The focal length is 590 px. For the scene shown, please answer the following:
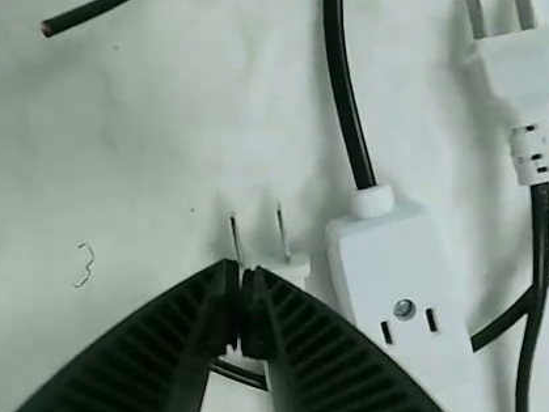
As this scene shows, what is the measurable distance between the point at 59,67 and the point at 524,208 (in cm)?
13.6

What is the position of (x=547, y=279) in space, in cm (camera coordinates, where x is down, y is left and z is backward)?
(2.0, -7.6, -16.5)

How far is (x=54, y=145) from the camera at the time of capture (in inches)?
6.35

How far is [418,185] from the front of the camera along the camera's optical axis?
0.168 metres

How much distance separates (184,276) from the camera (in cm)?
17.0

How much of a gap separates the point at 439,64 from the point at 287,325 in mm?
91

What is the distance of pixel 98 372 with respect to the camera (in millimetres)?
96

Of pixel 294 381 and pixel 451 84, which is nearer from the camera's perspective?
pixel 294 381

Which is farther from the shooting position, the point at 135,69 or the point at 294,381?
the point at 135,69

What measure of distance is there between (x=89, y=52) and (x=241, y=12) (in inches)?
1.65

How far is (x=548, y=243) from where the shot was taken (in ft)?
0.533

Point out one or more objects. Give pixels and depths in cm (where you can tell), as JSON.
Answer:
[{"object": "white two-prong plug", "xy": [288, 264], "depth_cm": 16.8}, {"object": "white outlet block", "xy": [401, 301], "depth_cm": 15.5}, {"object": "loose plug", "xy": [515, 51], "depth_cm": 15.3}, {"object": "small bent wire scrap", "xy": [83, 264]}]

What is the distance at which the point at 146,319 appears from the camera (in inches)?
4.35

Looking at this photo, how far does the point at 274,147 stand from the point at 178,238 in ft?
0.123

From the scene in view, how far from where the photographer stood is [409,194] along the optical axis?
0.553ft

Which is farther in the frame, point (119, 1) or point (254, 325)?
point (119, 1)

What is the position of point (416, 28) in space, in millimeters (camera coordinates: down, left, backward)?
(-48, -38, -161)

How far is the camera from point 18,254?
0.166m
